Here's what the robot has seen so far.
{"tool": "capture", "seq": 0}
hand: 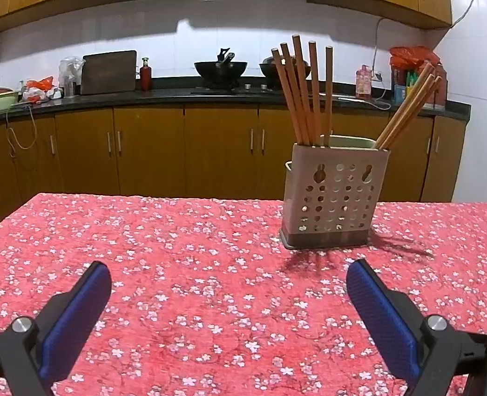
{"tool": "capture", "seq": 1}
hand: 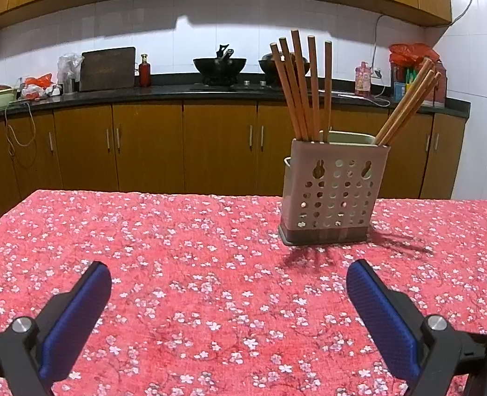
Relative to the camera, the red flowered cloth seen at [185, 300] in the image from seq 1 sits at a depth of 0.272 metres.
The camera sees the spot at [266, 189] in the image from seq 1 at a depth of 1.584 metres.
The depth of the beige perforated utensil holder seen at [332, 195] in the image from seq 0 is 0.353 metres.
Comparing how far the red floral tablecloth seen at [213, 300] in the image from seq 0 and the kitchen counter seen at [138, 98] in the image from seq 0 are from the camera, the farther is the kitchen counter.
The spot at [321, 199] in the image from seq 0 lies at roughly 0.356 metres from the camera.
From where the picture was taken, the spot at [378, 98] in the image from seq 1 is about 1.651 metres away.
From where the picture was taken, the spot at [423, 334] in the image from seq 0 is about 0.067 metres away.
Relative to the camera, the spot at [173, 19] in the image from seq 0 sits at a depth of 1.643 metres.
